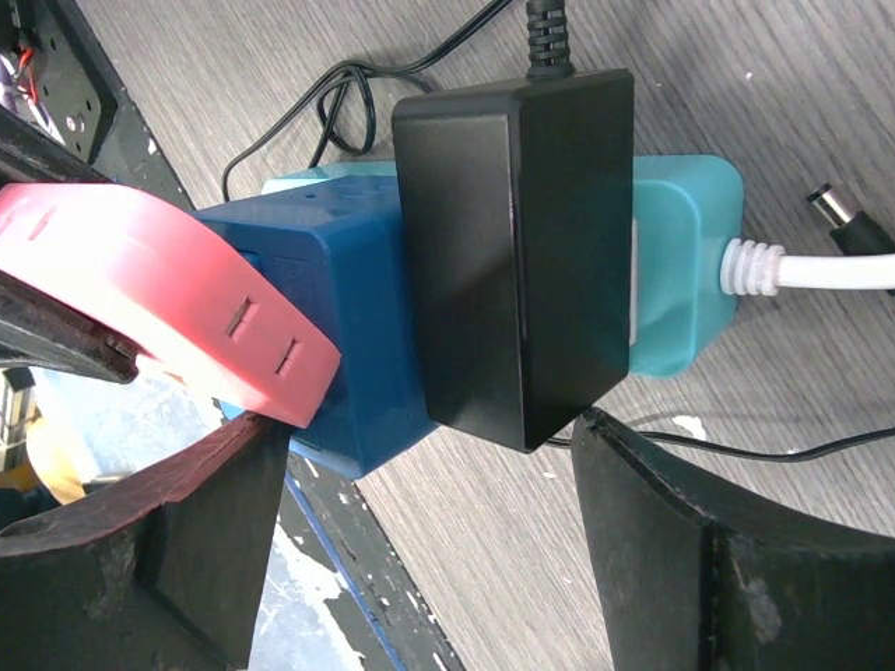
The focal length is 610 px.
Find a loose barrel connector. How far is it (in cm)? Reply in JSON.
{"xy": [838, 215], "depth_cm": 13.6}
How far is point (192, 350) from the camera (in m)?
0.096
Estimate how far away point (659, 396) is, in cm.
18.5
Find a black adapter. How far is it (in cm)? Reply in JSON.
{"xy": [516, 252], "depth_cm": 10.7}
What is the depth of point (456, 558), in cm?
28.8
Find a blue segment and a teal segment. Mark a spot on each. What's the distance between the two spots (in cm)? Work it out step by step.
Blue segment: pixel (336, 280), depth ≈ 11.8 cm
Teal segment: pixel (685, 267), depth ≈ 12.8 cm
Difference in the image plane ≈ 7.2 cm
Depth difference = 12.8 − 11.8 = 1.0 cm
Straight-line distance = √(difference in the image plane² + depth difference²) = √(7.2² + 1.0²) = 7.3 cm
